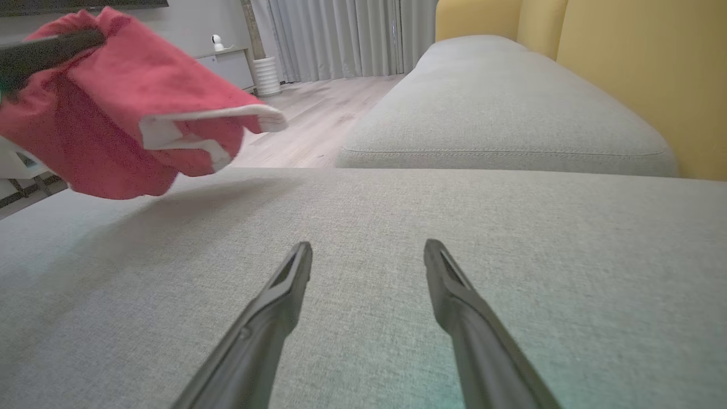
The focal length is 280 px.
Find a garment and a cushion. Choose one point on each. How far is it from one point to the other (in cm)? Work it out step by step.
Garment: pixel (113, 113), depth ≈ 20.1 cm
Cushion: pixel (510, 226), depth ≈ 19.8 cm
Offset in the image plane ≈ 30.2 cm
Depth offset = 20.1 - 19.8 = 0.3 cm
Distance = sqrt(offset in the image plane^2 + depth offset^2) = sqrt(30.2^2 + 0.3^2) = 30.2 cm
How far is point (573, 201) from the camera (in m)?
0.222
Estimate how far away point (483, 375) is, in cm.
6.1
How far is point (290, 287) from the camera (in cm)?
8.5
